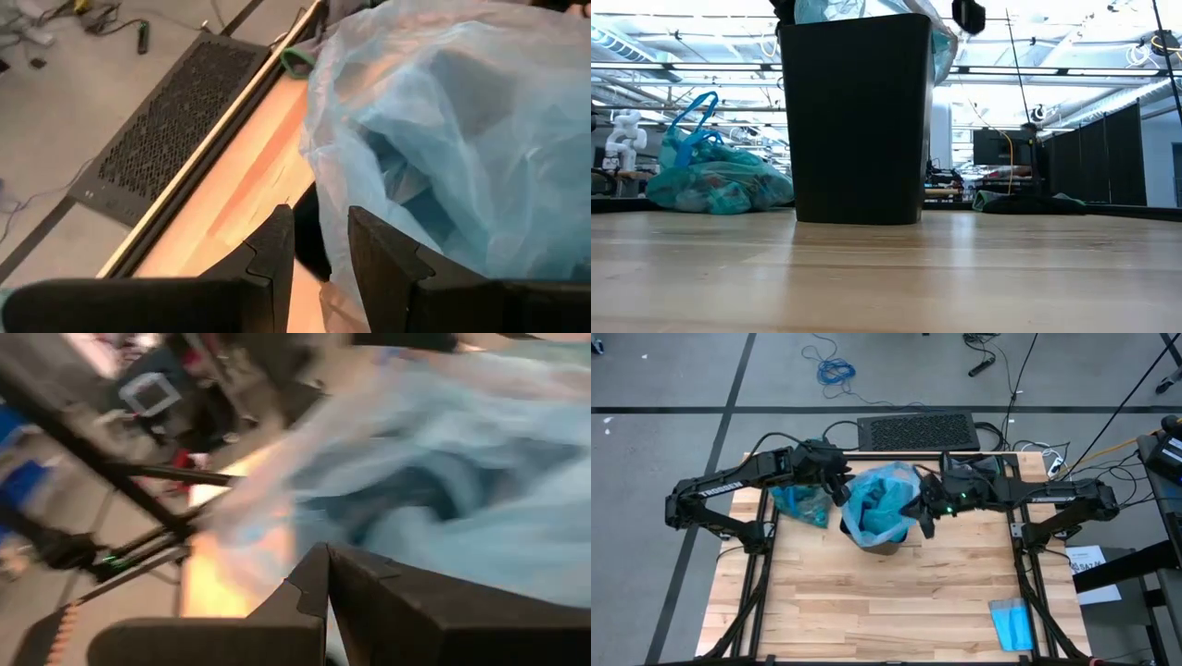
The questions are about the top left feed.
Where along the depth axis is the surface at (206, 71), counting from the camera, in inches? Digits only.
33.0

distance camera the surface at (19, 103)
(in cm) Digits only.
162.5

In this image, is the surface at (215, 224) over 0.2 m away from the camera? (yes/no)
yes

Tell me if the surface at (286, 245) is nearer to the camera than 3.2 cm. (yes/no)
no

